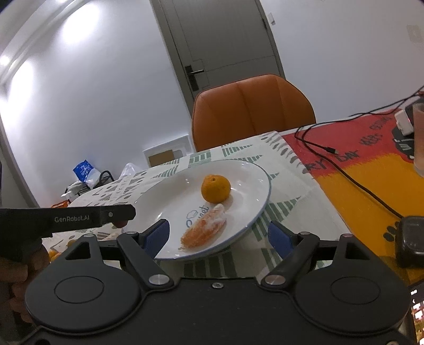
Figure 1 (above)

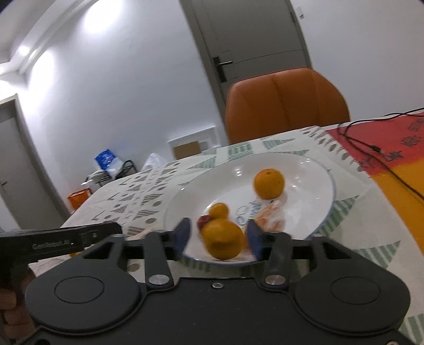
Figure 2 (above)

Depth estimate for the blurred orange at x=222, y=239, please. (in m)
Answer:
0.159 m
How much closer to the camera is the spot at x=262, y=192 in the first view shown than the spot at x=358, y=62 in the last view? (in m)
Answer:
0.493 m
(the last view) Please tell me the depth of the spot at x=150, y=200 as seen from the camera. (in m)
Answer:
0.364 m
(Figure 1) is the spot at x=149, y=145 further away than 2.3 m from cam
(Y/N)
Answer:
N
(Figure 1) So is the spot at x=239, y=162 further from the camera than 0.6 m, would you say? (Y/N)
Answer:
N
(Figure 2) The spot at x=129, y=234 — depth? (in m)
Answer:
0.286 m
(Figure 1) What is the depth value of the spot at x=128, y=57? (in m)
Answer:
1.400 m
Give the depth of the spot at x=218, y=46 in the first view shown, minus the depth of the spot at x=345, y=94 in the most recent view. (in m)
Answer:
0.379 m
